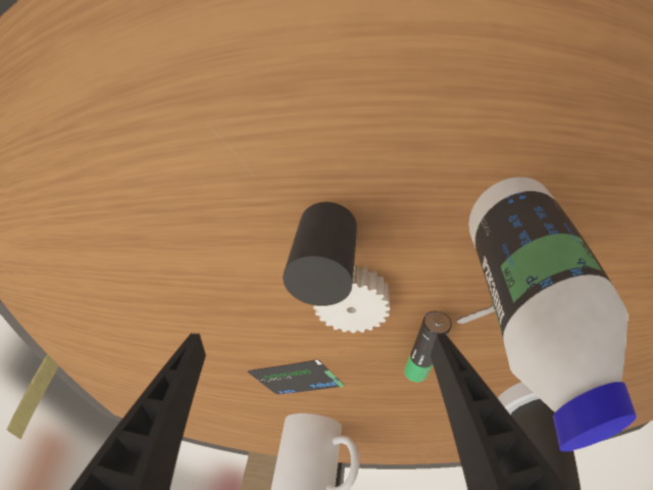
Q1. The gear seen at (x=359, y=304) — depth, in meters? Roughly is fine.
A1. 0.21 m

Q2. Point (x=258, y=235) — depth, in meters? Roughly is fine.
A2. 0.20 m

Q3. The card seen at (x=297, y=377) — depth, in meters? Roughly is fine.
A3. 0.31 m

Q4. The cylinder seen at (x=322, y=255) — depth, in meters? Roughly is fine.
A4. 0.15 m

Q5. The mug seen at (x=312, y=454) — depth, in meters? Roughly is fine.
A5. 0.33 m

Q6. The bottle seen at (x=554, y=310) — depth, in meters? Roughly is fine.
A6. 0.09 m

